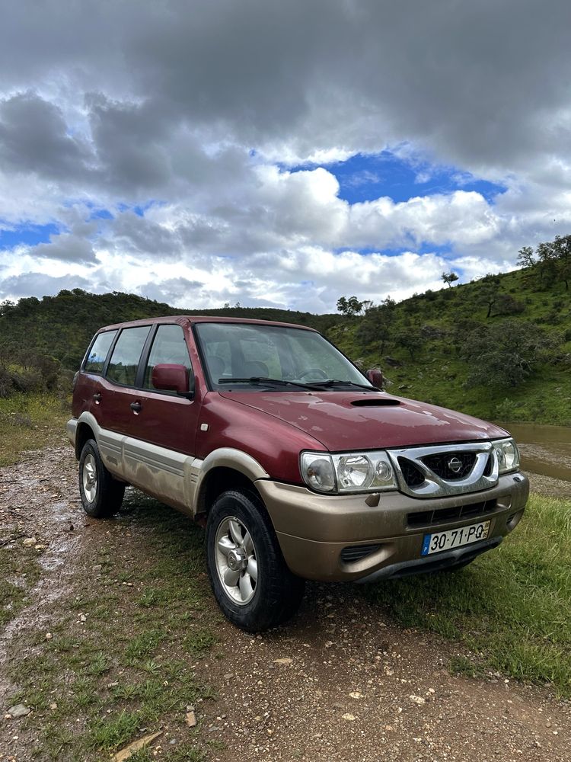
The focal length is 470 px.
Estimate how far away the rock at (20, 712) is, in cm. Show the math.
Edge pixels: (7, 714), (29, 708)
True size ~ 10.6 cm
Size in the image = sqrt((29 - 7)**2 + (714 - 708)**2) = 23 px
Depth = focal length * true size / size in the image = 470 * 10.6 / 23 = 216.6 cm
